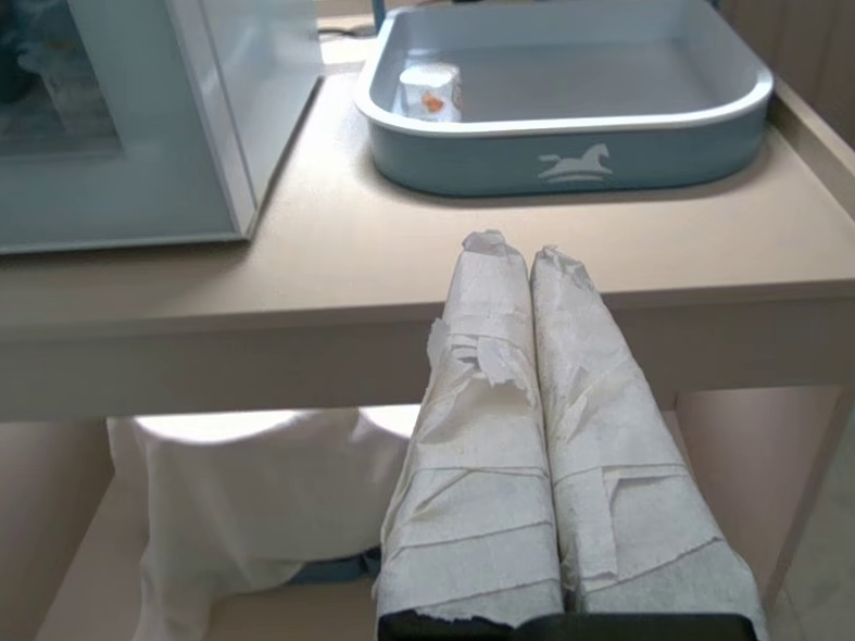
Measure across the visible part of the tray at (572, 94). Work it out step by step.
True size ≈ 33.0 cm
Edge pixels: (356, 104), (772, 85)
Size in the image = sqrt((772 - 356)^2 + (104 - 85)^2) = 416 px
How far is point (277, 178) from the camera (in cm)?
60.6
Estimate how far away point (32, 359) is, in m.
0.496
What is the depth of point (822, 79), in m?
1.063
